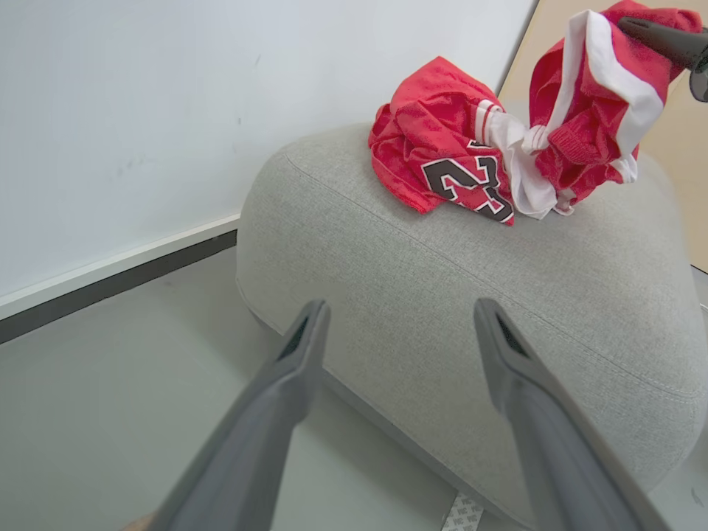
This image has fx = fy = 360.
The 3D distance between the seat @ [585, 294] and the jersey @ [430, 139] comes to 20.7 centimeters.
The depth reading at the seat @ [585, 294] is 31.1 centimeters.
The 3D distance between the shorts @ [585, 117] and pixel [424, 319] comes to 22.7 centimeters.
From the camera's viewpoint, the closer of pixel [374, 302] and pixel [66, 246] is pixel [374, 302].
